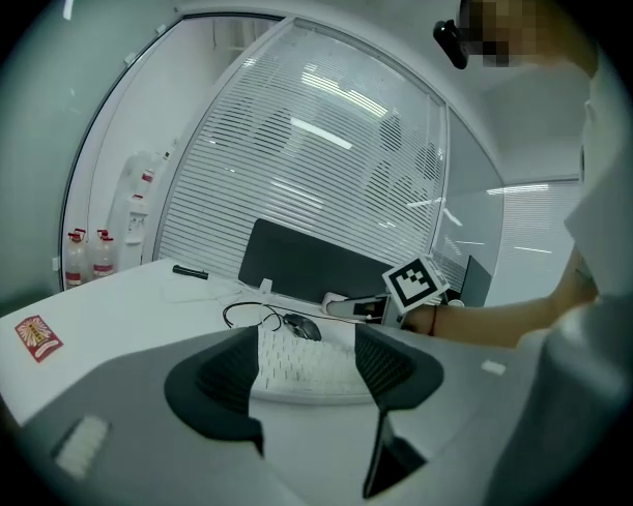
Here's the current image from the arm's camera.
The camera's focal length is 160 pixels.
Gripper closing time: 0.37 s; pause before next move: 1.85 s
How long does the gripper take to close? The gripper takes 0.37 s to close.
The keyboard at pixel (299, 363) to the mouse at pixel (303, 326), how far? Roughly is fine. Approximately 132 mm
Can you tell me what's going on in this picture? A gripper's wide-angle camera looks over a white desk with a keyboard, a mouse and a dark monitor, while a person on the right reaches in beside a black-and-white square marker.
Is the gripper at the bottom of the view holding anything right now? No, there is nothing gripped between its black jaws.
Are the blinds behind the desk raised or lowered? They are lowered.
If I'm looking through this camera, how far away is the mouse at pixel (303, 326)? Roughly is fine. Approximately 374 mm
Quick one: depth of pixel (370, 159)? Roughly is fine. Approximately 644 mm
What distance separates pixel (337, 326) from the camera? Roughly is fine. Approximately 495 mm
